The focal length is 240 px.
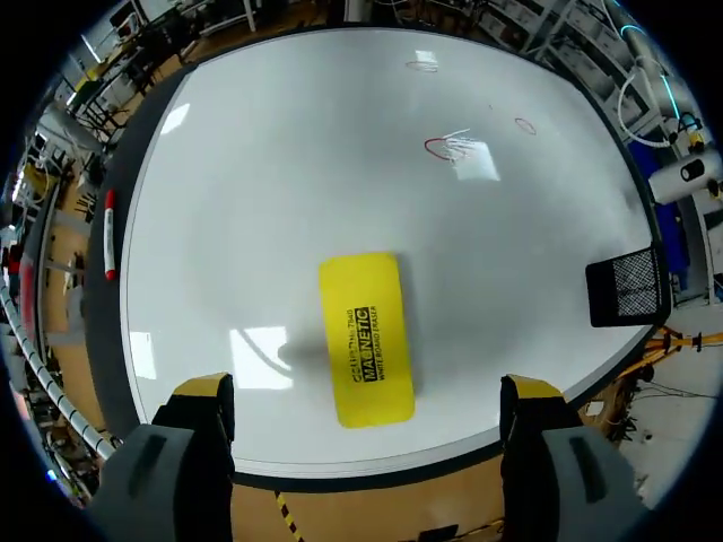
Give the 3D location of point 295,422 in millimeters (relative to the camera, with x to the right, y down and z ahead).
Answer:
(-54, 111, 150)

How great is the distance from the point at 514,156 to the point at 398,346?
231mm

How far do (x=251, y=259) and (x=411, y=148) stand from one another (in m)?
0.167

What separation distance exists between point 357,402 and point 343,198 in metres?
0.147

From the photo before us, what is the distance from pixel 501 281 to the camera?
6.87 inches

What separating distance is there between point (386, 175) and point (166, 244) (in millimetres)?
215

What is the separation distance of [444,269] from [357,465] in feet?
0.566

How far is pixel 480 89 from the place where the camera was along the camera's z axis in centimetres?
21.6

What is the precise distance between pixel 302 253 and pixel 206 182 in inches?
5.10

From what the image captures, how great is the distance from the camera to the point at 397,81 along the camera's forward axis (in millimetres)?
208

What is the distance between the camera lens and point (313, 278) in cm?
16.8

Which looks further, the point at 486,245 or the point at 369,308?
the point at 486,245

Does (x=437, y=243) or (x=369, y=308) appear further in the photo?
(x=437, y=243)

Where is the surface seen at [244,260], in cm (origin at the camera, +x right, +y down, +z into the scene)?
(-9.5, -1.2, 16.8)

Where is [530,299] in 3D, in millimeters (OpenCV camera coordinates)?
(144, 21, 173)

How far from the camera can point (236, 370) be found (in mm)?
154

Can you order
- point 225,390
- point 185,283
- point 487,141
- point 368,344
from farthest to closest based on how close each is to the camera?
1. point 487,141
2. point 185,283
3. point 368,344
4. point 225,390

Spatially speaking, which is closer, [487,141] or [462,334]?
[462,334]

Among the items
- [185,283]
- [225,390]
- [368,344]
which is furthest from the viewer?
[185,283]

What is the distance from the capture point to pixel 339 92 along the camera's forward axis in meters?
0.201

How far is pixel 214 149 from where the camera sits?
0.184m

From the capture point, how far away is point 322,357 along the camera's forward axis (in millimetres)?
160

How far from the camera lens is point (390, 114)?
197 mm
